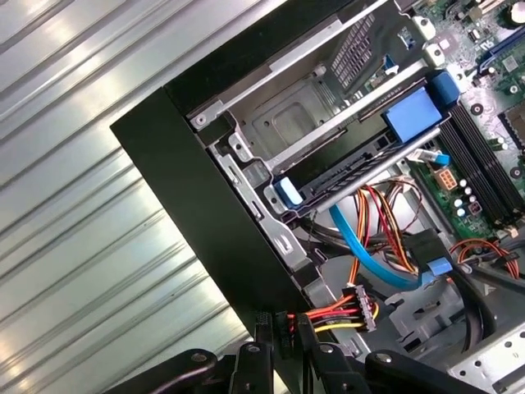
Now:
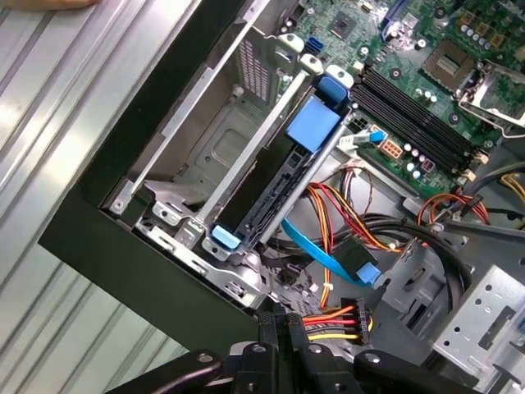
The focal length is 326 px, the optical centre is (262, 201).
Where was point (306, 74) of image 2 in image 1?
[424, 64]
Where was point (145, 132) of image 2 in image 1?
[256, 58]
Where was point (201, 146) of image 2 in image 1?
[265, 109]
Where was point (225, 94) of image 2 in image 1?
[310, 68]
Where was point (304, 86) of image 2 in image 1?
[417, 76]
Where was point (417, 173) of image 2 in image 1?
[462, 211]
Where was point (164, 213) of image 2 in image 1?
[238, 147]
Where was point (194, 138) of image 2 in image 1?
[264, 97]
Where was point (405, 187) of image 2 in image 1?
[443, 221]
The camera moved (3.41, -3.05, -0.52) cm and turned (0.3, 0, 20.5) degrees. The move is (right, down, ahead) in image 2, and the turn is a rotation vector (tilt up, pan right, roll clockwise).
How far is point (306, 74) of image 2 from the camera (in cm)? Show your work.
In image 1: (424, 64)
Lens distortion: small
With the camera's turn undone = (424, 64) rotated by (-0.3, 0, -20.5) degrees = (366, 18)
Shift in x = 366 - 306 = 60 px
Pixels from centre = 366 - 262 = 104 px
Depth = (focal length × move right - pixels from centre × move ahead) / shift = (326 × 3.41 - 104 × (-0.52)) / 60 = (1111.66 - (-54.08)) / 60 = 1165.74 / 60 = 19.4 cm
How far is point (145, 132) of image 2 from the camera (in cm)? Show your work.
In image 1: (256, 58)
Lens distortion: small
With the camera's turn undone = (256, 58) rotated by (-0.3, 0, -20.5) degrees = (207, 71)
Shift in x = 207 - 145 = 62 px
Pixels from centre = 207 - 262 = -55 px
Depth = (focal length × move right - pixels from centre × move ahead) / shift = (326 × 3.41 - (-55) × (-0.52)) / 62 = (1111.66 - 28.6) / 62 = 1083.06 / 62 = 17.5 cm
